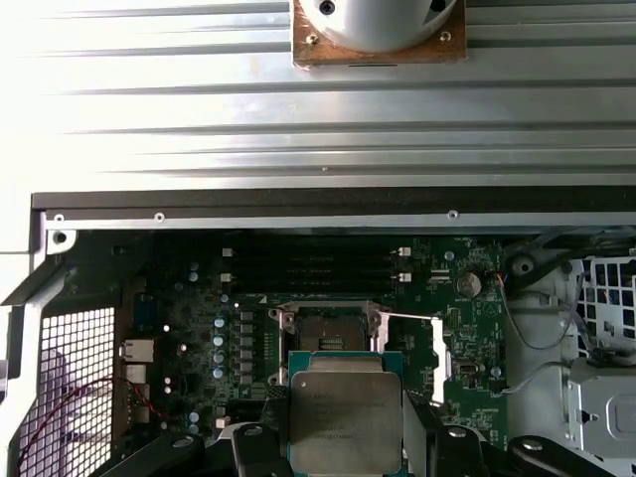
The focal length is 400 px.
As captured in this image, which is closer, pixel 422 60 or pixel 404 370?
pixel 404 370

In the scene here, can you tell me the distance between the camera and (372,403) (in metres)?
0.151

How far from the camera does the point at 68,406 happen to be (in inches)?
9.63

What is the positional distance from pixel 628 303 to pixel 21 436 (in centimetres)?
38.1

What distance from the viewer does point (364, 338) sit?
12.68 inches

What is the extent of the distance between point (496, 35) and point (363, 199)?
0.289m

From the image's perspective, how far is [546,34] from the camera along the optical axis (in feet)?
1.182

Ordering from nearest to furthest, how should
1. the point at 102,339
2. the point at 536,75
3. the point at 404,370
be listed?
the point at 102,339
the point at 404,370
the point at 536,75

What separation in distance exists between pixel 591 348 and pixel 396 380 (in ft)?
0.758

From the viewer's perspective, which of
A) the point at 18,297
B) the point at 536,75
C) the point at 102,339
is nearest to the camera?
the point at 18,297

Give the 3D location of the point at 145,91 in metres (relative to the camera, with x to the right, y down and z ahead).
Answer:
(-0.165, -0.146, 0.376)

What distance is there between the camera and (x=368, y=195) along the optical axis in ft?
0.600

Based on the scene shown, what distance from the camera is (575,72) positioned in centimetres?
35.6

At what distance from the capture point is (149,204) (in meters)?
0.187

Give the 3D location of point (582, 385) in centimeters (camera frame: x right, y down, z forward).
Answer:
(16.3, 8.7, 23.9)

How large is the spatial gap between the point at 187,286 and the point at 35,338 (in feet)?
0.451

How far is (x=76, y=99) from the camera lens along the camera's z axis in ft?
1.247

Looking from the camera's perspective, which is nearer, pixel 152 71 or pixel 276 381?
pixel 276 381

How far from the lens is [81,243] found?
0.215m

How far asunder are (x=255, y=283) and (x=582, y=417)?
0.244 m

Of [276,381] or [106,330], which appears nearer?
[106,330]

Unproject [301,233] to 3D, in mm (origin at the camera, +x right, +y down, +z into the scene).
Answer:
(-13, -9, 335)

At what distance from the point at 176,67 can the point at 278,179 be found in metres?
0.149
